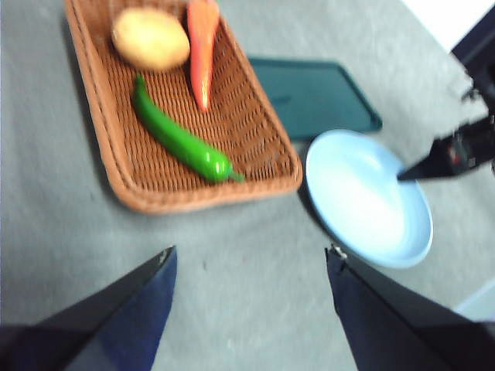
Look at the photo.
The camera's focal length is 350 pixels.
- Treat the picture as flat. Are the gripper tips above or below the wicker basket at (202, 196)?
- In the picture, the gripper tips are below the wicker basket at (202, 196).
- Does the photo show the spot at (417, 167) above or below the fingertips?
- The spot at (417, 167) appears above the fingertips in the photo.
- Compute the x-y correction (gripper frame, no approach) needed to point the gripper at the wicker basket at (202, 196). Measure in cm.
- In gripper coordinates, pointing the fingers straight at the wicker basket at (202, 196) calls for a shift of 4 cm to the left and 4 cm down.
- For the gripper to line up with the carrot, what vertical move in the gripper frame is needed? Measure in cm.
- In the tool frame, the up-or-down offset from the tool line to the carrot is 8 cm up.
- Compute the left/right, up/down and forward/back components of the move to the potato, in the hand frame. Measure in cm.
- In gripper coordinates, the offset from the fingertips to the potato is 11 cm to the left, 9 cm up and 30 cm forward.
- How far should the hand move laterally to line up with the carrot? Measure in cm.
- The arm's lateral step to align the jaws with the carrot is 6 cm to the left.
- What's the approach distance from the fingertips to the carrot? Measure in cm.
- Measured along the approach axis, the fingertips are short of the carrot by 35 cm.
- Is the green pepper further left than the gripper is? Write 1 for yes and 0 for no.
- 1
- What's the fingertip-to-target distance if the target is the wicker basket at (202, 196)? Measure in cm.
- From the end effector fingertips to the wicker basket it is 18 cm.
